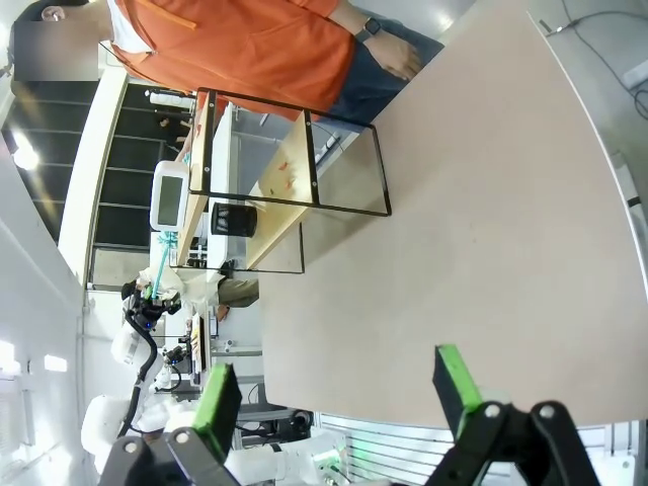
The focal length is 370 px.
nearer to lens (pixel [563, 129] / the shelf at [278, 187]): pixel [563, 129]
depth at pixel [224, 153]: 2224 millimetres
pixel [590, 336] distance from lens: 312 millimetres
